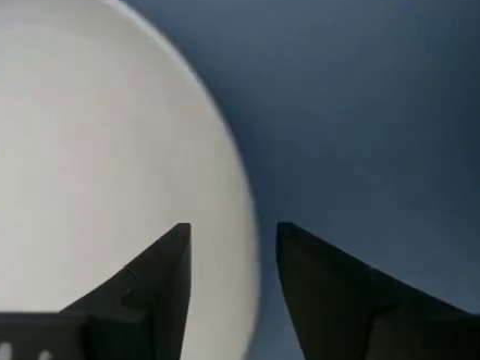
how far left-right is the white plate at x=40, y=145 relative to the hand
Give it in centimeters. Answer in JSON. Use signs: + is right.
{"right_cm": -7.9}

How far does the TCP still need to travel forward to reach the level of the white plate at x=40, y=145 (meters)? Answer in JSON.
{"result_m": 0.050}

